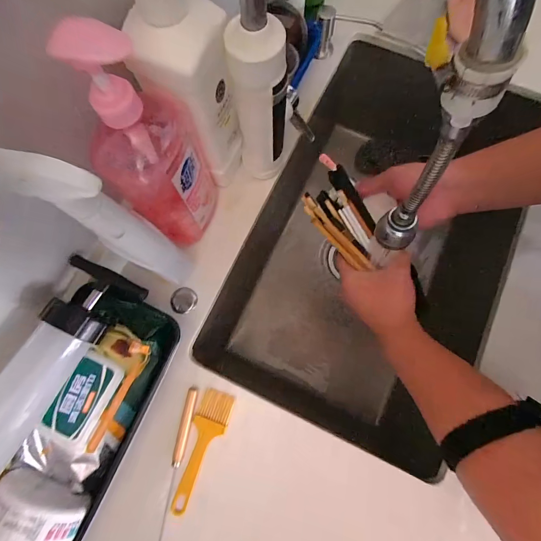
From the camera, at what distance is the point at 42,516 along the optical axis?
286mm

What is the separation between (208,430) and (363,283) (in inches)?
10.76

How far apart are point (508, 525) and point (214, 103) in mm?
444

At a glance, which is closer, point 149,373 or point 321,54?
point 149,373

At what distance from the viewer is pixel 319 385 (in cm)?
57.5

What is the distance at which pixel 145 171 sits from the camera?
0.281m

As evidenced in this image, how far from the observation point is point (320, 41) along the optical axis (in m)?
0.483

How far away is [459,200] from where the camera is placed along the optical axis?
1.262 feet

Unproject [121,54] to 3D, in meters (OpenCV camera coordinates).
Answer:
(-0.096, -0.139, 0.196)

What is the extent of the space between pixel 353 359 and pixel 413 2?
2.167ft

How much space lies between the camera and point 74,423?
337mm

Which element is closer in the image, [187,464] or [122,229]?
[122,229]

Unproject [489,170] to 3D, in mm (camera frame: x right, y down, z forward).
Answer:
(255, -117, 354)

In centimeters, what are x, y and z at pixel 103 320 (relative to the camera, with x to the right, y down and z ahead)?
(-19.2, 5.7, 35.1)

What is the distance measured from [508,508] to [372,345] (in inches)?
15.73

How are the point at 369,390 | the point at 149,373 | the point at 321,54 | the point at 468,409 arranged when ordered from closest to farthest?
the point at 468,409 → the point at 149,373 → the point at 321,54 → the point at 369,390

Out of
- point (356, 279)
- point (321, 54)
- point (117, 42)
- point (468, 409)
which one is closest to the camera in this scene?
point (117, 42)

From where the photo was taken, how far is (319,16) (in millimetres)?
455

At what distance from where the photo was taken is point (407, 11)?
510 millimetres

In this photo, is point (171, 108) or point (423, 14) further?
point (423, 14)

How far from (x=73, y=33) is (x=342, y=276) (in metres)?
0.359

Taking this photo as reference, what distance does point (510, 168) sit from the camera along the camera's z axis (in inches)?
13.53

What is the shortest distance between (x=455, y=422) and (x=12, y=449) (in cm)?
44.7
